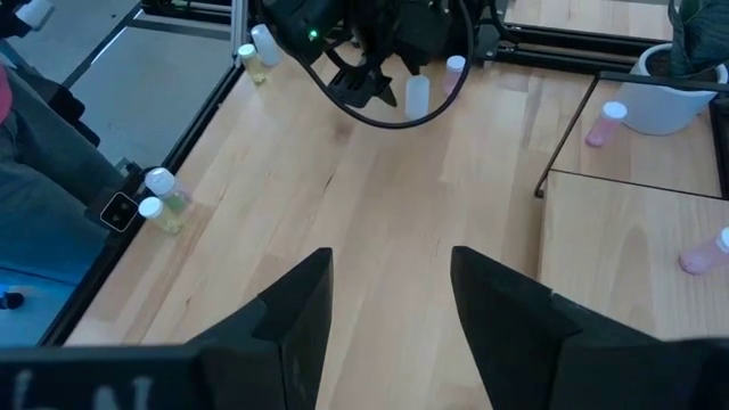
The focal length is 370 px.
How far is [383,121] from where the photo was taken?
565mm

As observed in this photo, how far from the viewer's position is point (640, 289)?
0.36 metres

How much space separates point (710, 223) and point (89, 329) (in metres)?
0.72

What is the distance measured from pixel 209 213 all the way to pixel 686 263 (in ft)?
1.84

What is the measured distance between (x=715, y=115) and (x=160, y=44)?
2323 millimetres

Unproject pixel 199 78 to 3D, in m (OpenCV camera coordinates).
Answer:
(-0.795, -0.598, 1.790)

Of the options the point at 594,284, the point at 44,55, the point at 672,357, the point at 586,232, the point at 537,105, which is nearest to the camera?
the point at 672,357

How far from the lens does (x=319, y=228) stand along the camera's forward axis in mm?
485

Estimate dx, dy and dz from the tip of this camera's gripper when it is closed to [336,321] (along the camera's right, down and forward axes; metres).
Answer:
(-0.040, 0.121, 0.312)

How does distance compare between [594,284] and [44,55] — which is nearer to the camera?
[594,284]

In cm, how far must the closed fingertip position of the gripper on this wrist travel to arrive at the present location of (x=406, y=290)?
33.6

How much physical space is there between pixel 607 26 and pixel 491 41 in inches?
8.11

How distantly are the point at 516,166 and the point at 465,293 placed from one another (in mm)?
444

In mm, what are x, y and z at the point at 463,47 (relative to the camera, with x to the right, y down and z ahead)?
(162, -244, 585)

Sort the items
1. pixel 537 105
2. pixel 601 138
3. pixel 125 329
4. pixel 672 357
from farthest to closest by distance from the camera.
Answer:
1. pixel 537 105
2. pixel 601 138
3. pixel 125 329
4. pixel 672 357

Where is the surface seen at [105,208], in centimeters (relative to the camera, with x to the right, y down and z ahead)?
(-33.2, 1.2, 47.1)

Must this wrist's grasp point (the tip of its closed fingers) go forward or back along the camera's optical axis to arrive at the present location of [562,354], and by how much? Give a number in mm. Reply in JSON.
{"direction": "back", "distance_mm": 48}

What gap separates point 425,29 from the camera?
1.260ft

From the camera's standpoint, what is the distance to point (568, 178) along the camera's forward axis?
1.419ft

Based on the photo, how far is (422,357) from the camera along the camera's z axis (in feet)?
1.29

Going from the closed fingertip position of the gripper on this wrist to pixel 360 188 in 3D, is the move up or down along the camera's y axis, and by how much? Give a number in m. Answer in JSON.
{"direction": "up", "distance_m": 0.034}

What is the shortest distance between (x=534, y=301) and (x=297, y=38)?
13.39 inches

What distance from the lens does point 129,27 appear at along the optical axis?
216.3 cm

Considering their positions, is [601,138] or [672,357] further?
[601,138]

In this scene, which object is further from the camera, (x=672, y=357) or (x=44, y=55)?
(x=44, y=55)

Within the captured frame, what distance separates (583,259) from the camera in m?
0.38

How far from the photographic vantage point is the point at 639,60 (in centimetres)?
47.3
